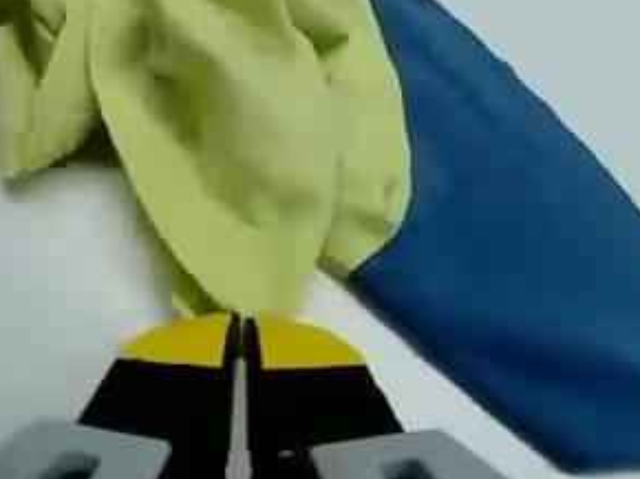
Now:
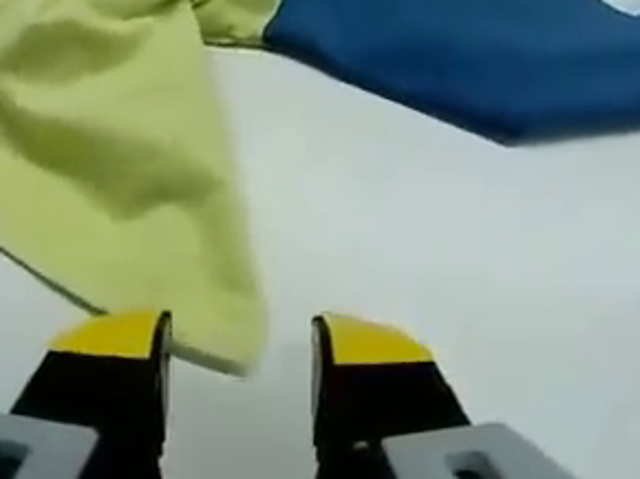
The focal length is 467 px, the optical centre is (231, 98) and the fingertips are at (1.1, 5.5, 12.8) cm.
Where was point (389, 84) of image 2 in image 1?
[471, 367]
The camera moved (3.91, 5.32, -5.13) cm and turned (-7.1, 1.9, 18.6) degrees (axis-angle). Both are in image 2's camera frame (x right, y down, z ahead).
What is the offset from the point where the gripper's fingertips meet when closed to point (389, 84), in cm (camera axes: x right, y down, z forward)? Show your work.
Same point in image 1: (471, 367)
Lens distortion: too large to triangulate
Depth: about 17.9 cm
Right of the camera: about 6.3 cm
Down from the camera: about -0.6 cm
From the fingertips = (right, down, depth) - fingertips = (6.3, -0.6, 17.9) - (1.1, 5.5, 12.8) = (5.2, -6.1, 5.1) cm
Between the fingers? no
